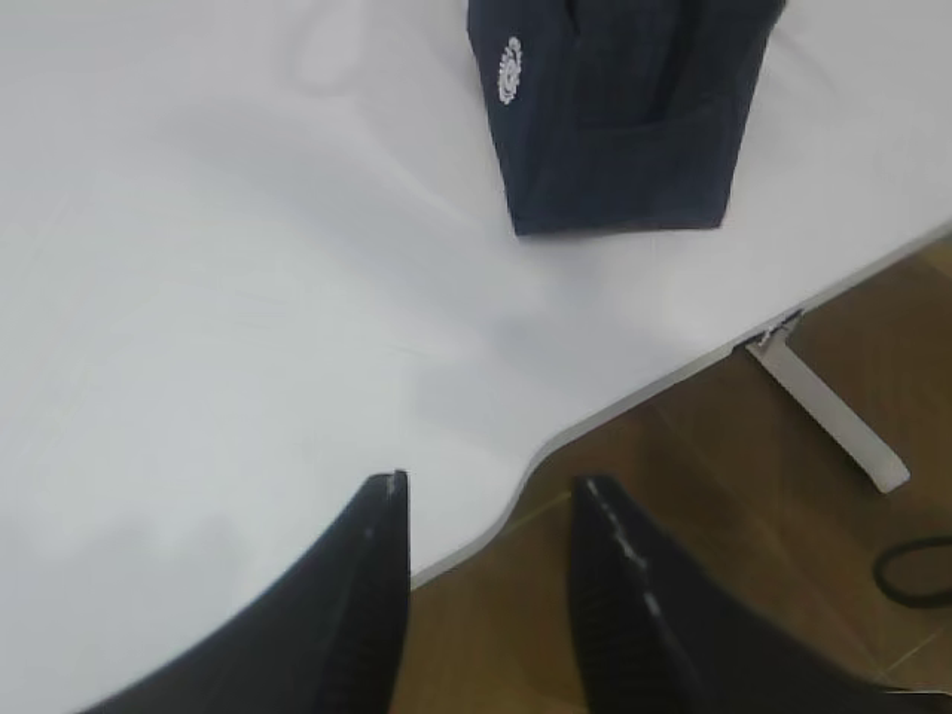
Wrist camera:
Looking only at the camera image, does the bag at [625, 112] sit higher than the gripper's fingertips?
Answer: yes
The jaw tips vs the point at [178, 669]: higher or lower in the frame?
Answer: higher
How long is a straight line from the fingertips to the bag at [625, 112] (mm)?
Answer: 283 millimetres
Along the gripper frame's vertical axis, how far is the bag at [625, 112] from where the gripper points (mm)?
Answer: 45 millimetres up
